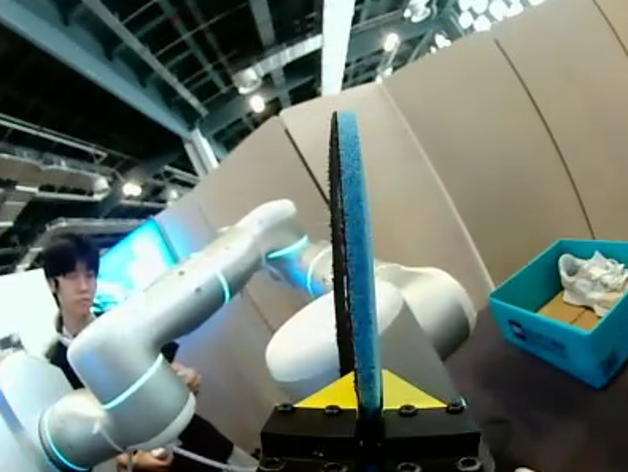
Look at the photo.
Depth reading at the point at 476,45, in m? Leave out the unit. 1.65
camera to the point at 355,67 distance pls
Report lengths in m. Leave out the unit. 6.11
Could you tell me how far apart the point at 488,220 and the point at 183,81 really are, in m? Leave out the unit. 5.44
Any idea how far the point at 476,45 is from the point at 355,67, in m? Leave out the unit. 4.98
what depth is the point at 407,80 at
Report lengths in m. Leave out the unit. 1.86
